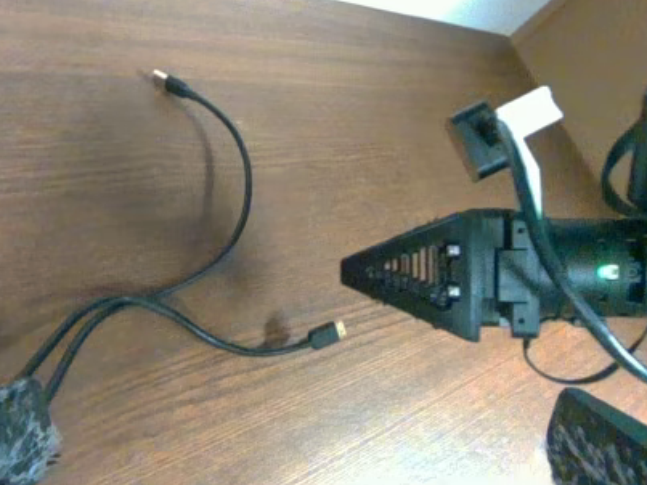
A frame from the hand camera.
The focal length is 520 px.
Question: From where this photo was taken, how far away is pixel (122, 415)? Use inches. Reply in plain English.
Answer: Pixel (122, 415) is at a depth of 12.3 inches.

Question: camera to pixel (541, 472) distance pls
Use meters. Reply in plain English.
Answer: Relative to the camera, pixel (541, 472) sits at a depth of 0.505 meters.

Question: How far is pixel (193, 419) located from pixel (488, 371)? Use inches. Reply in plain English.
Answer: The straight-line distance between pixel (193, 419) and pixel (488, 371) is 12.3 inches.

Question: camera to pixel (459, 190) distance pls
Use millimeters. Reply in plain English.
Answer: Pixel (459, 190) lies at roughly 645 millimeters from the camera.

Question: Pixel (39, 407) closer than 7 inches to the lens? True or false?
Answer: true

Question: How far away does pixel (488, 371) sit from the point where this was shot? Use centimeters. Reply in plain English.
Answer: Pixel (488, 371) has a depth from the camera of 52.4 centimeters.

